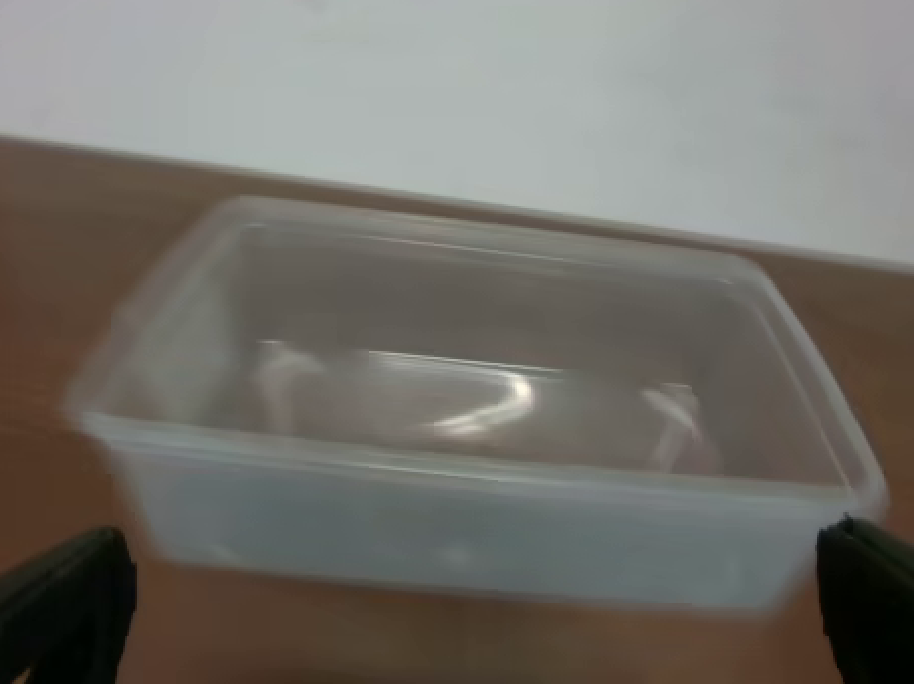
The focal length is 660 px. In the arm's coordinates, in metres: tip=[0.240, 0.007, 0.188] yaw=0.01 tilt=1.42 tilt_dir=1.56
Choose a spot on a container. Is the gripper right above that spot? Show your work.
Container: at (402, 400)
Where the gripper would land: below the image
Error right in the image ≈ -0.035 m
Error up in the image ≈ 0.249 m
Image right, in the arm's axes = (cos(yaw), sin(yaw)) = (cos(0.01), sin(0.01)) = (1.000, 0.010)
Image up, in the arm's axes = (-sin(yaw), cos(yaw)) = (-0.010, 1.000)
Move = error right × image right + error up × image up = -0.035 × (1.000, 0.010) + 0.249 × (-0.010, 1.000) = (-0.037, 0.249) m
Goal = tip + move = (0.240, 0.007) + (-0.037, 0.249) = (0.203, 0.256) m
Length of the move = √((-0.037)² + 0.249²) = 0.252 m
Lined up (within 0.02 m)? 0.252 ≥ 0.02, so no
